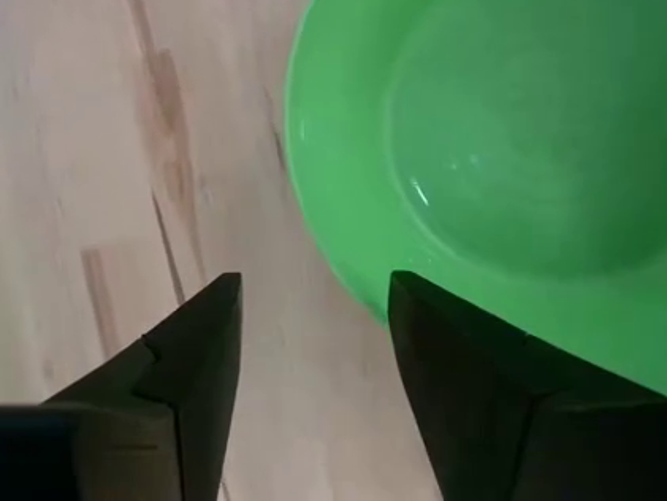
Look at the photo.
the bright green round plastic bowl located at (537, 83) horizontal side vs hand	right
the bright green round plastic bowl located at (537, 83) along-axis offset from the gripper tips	4.4 centimeters
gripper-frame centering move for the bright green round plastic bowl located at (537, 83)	5.9 centimeters to the right / 4.0 centimeters up
